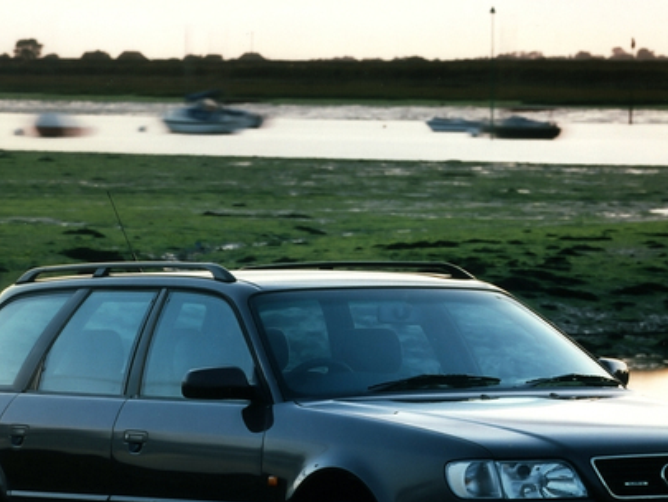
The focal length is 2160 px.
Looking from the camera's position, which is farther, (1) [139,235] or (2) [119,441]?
(1) [139,235]

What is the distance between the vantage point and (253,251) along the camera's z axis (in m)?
48.3

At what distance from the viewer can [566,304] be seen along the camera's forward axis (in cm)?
3921

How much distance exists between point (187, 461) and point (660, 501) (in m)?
1.95

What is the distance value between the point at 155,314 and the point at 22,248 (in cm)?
3953

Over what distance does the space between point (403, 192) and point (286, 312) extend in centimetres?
6413

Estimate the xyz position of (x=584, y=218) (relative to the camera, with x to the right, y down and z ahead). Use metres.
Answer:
(7.33, -0.94, 63.07)

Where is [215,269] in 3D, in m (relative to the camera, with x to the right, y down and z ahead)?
(-0.50, 0.08, 9.05)

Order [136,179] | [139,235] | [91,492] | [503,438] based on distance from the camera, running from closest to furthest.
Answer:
[503,438], [91,492], [139,235], [136,179]

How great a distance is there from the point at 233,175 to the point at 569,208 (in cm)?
1457

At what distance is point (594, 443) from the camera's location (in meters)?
7.64

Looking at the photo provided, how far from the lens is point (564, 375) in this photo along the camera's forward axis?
8897 millimetres

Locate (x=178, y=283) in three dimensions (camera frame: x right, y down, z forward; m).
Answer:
(-0.65, 0.14, 9.13)

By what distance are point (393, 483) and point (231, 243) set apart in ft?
140

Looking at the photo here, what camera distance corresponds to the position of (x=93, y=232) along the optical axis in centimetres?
5140

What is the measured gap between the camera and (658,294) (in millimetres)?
42384

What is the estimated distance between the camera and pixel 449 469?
7.53 m

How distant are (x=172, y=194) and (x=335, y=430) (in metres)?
60.9

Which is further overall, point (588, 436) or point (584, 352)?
point (584, 352)

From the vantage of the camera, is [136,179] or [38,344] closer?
[38,344]

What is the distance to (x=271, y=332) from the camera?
8.63m

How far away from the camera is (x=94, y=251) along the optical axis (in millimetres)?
48633

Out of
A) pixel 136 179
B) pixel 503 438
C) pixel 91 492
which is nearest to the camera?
pixel 503 438
